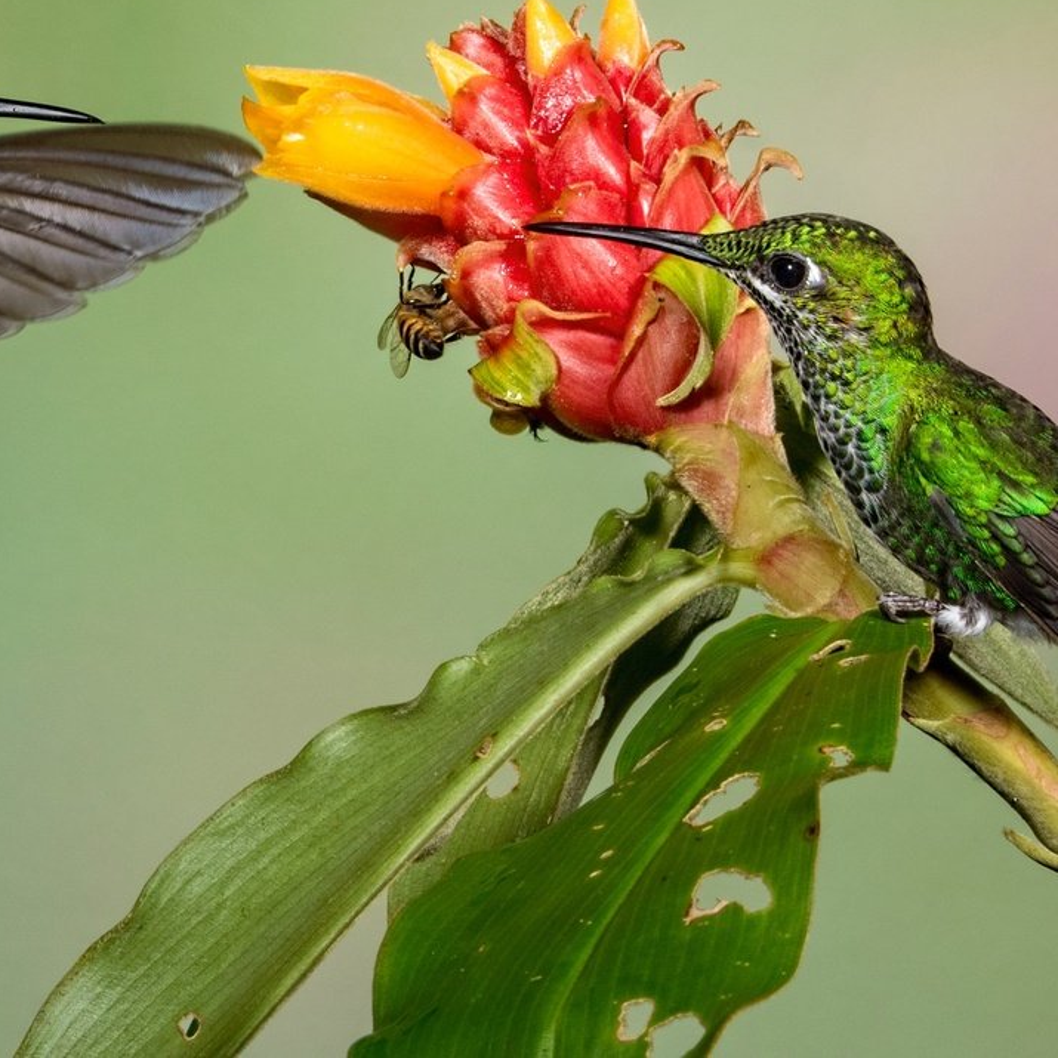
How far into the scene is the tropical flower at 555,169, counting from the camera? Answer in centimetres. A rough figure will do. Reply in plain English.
The tropical flower at 555,169 appears at a camera distance of 23 cm.
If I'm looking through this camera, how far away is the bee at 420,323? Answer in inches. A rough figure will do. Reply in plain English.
The camera is separated from the bee at 420,323 by 10 in.
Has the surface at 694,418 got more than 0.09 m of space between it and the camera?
Yes.
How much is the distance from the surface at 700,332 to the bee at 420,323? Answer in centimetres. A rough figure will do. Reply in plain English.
The distance of the surface at 700,332 from the bee at 420,323 is about 3 cm.
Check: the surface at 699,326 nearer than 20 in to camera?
Yes.
